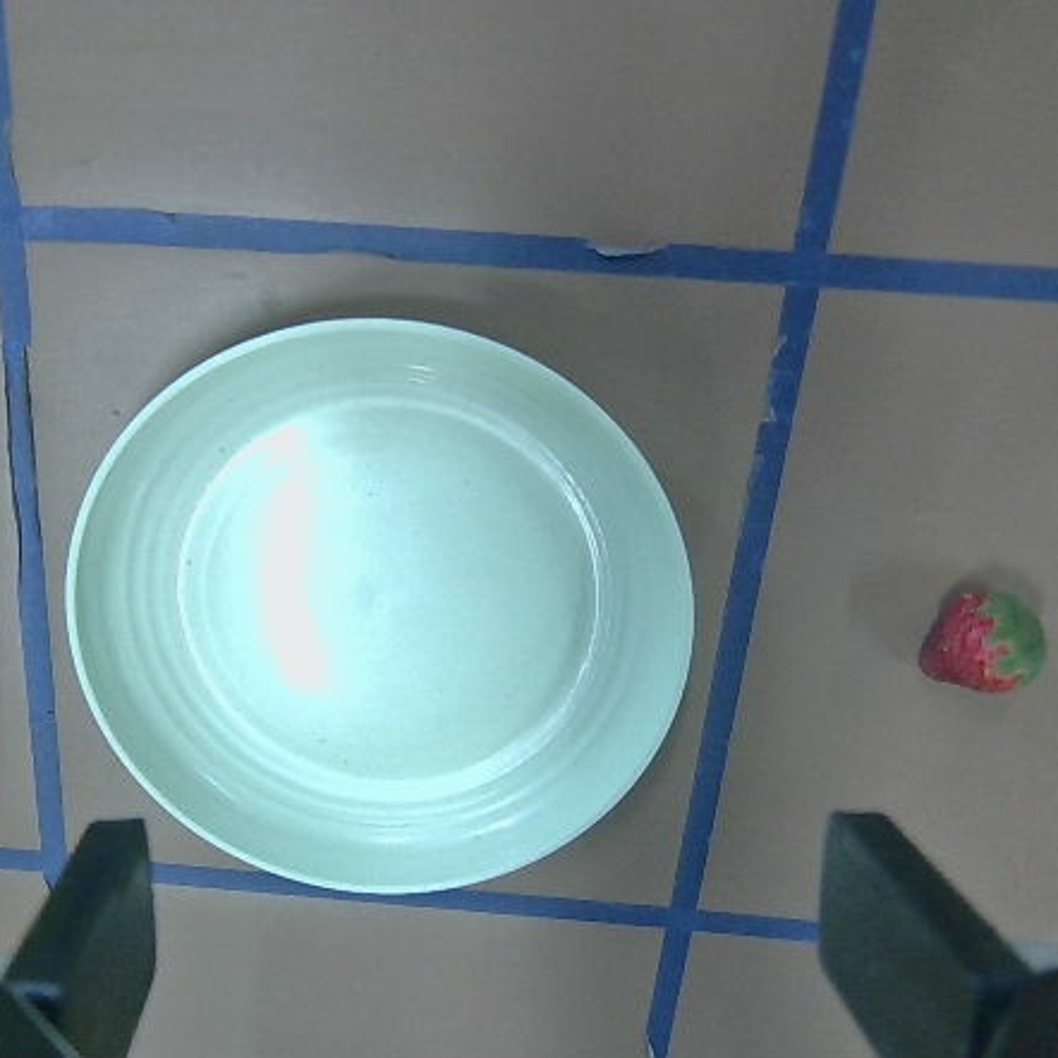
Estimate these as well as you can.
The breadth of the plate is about 19 cm.
